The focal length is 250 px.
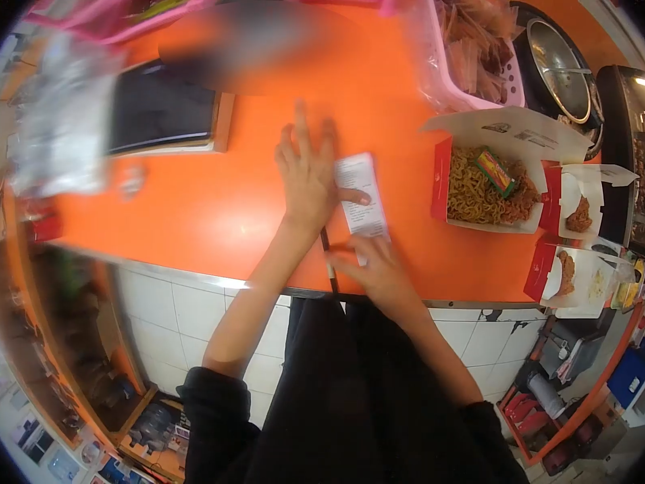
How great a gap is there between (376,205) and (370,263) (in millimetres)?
88

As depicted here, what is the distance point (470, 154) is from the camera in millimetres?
305

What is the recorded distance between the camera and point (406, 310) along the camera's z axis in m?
0.30

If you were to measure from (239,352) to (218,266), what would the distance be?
16.3 cm

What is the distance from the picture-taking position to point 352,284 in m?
0.38

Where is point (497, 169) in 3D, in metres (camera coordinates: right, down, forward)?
(0.254, -0.106, 0.283)

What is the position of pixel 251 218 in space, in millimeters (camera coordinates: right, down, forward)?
(-110, -37, 368)

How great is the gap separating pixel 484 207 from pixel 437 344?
0.690ft

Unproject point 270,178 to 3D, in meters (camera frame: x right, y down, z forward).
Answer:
(-0.077, -0.095, 0.357)

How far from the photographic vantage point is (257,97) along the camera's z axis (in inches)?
12.90

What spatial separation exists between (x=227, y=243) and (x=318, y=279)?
0.16 metres

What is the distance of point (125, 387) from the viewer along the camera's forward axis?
50.42 inches

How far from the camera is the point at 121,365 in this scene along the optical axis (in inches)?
50.10

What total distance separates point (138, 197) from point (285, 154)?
298 millimetres

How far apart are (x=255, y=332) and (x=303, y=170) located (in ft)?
0.69

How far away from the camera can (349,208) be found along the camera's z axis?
13.94 inches

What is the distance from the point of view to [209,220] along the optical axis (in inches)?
14.48

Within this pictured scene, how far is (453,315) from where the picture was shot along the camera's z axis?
1.33 meters
